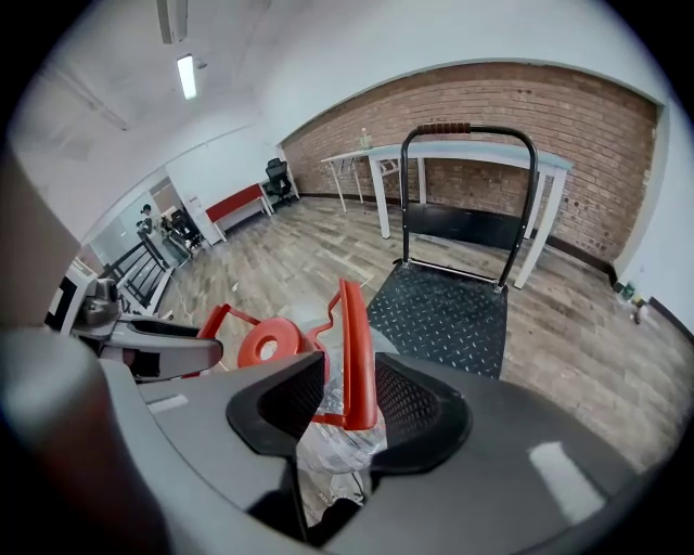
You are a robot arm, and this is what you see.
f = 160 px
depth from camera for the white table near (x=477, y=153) Looks like 21in.
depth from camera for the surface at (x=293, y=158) Looks like 125in.
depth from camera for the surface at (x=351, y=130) Looks like 69in.
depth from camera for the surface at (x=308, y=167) Looks like 118in.
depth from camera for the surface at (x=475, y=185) Looks like 46in.
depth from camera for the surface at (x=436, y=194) Looks like 61in.
